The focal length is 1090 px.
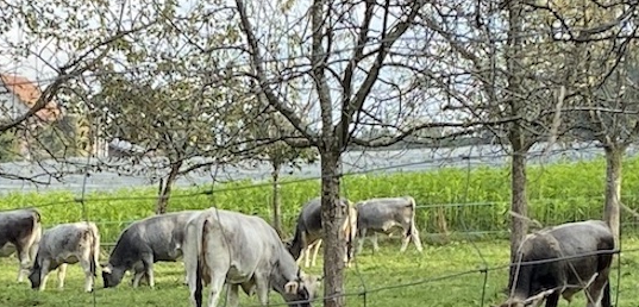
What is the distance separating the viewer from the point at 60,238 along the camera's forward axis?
54.9 ft

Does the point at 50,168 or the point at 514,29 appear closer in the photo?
the point at 514,29

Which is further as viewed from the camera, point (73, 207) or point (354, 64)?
point (73, 207)

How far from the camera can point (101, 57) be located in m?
12.2

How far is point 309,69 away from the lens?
26.6 ft

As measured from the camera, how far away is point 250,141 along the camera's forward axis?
8.47 metres

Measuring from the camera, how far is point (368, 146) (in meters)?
9.00

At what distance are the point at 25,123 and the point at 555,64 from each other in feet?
21.7

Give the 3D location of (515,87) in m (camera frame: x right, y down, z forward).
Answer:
(1.50, -0.51, 8.48)

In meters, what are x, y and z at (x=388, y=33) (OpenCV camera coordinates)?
(0.48, -0.83, 7.61)

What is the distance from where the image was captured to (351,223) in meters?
16.5

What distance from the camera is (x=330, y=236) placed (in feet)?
29.3

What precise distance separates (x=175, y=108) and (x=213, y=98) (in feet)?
3.50

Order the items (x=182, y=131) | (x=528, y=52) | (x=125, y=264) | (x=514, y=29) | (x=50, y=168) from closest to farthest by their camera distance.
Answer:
(x=514, y=29) → (x=528, y=52) → (x=182, y=131) → (x=50, y=168) → (x=125, y=264)

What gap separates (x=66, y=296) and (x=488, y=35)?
411 inches

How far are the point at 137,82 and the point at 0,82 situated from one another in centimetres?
166

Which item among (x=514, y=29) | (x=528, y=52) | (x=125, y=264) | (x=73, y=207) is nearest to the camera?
(x=514, y=29)

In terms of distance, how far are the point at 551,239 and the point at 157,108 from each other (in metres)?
4.25

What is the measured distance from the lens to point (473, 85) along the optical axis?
849cm

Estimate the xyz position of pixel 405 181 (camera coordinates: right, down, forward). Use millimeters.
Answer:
(1977, 647, 25441)

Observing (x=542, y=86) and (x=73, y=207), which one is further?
(x=73, y=207)

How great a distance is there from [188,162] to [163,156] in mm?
1129

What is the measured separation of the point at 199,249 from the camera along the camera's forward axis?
11146 mm
